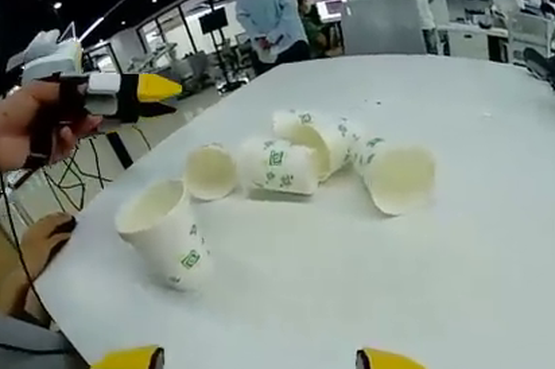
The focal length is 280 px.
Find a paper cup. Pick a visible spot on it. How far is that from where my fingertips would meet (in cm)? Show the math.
Where the fingertips would meet: pixel (281, 328), depth ≈ 12.8 cm
Paper cup: pixel (173, 233), depth ≈ 22.2 cm
Forward = object depth - fingertip depth = 22.2 - 12.8 = 9.4 cm
Right of the fingertips ≈ -8.0 cm
Down from the fingertips ≈ -3.8 cm
Distance = √(forward² + right² + down²) = √(9.4² + (-8.0)² + (-3.8)²) = 12.9 cm
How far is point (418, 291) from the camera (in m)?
0.194
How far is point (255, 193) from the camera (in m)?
0.372
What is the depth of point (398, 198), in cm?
26.0
